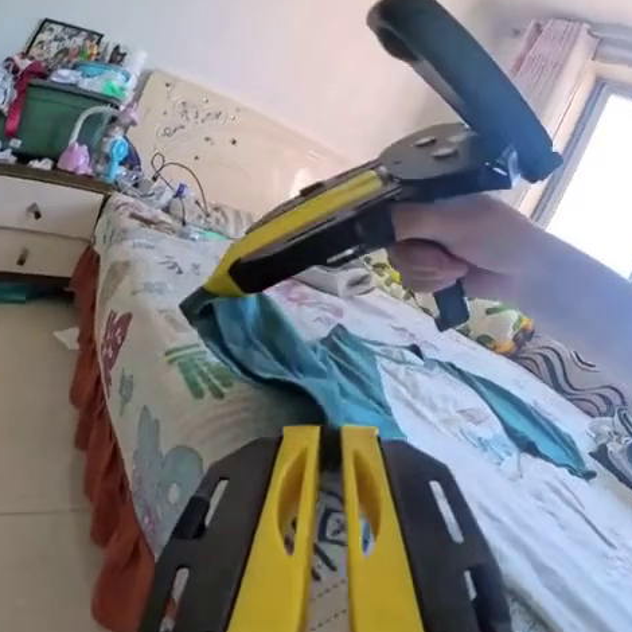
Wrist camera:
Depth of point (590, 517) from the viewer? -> 0.38 meters
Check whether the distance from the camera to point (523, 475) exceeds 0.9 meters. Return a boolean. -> false
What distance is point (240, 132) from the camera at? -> 2.12 meters
